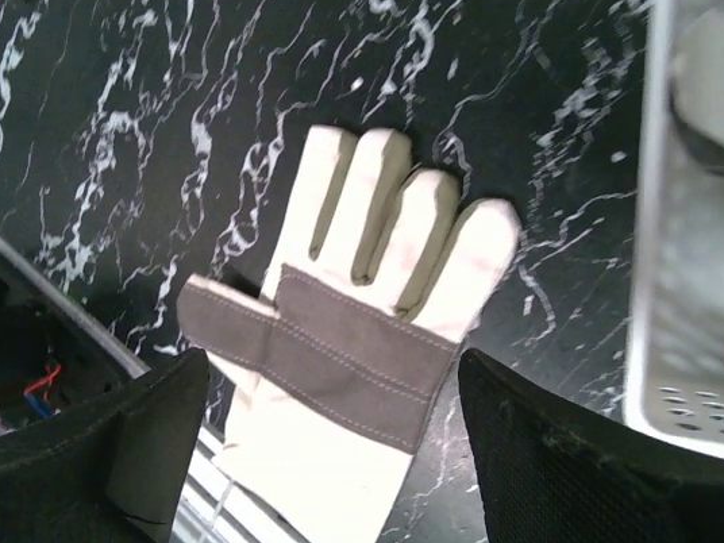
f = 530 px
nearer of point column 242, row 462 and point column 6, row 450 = point column 6, row 450
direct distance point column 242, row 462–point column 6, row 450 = 31.6 cm
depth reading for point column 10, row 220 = 45.8 cm
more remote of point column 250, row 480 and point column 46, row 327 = point column 46, row 327
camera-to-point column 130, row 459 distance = 9.1 cm
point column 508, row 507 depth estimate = 10.6 cm
